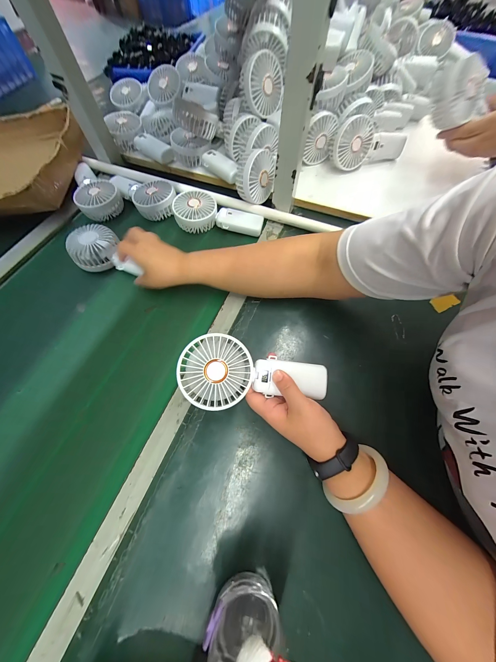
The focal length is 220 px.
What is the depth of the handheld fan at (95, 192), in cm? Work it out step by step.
Opposite edges: (75, 174), (123, 210)
Actual size ~ 13.3 cm
Size in pixels = sqrt((123 - 75)**2 + (210 - 174)**2) = 60 px
Distance = focal length * actual size / size in pixels = 220 * 13.3 / 60 = 48.8 cm
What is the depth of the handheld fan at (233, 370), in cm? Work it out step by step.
Opposite edges: (176, 371), (327, 371)
Actual size ~ 18.9 cm
Size in pixels = 327 - 176 = 151 px
Distance = focal length * actual size / size in pixels = 220 * 18.9 / 151 = 27.5 cm
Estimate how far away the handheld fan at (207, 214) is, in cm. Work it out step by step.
Opposite edges: (171, 205), (261, 229)
Actual size ~ 19.1 cm
Size in pixels = sqrt((261 - 171)**2 + (229 - 205)**2) = 93 px
Distance = focal length * actual size / size in pixels = 220 * 19.1 / 93 = 45.2 cm
